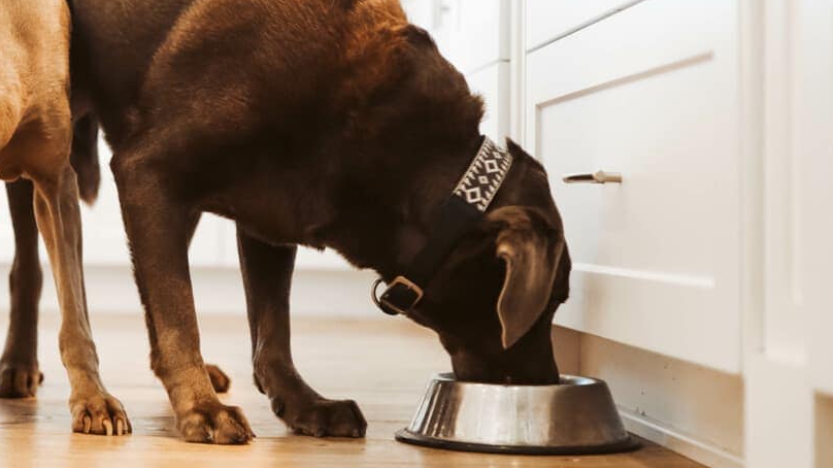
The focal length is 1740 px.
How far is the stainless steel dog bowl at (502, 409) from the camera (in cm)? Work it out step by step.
Endpoints: (397, 435), (634, 439)
True size ≈ 30.7 cm
Size in pixels = sqrt((634 - 397)^2 + (439 - 435)^2) = 237 px
Depth = focal length * true size / size in pixels = 1740 * 30.7 / 237 = 225.4 cm
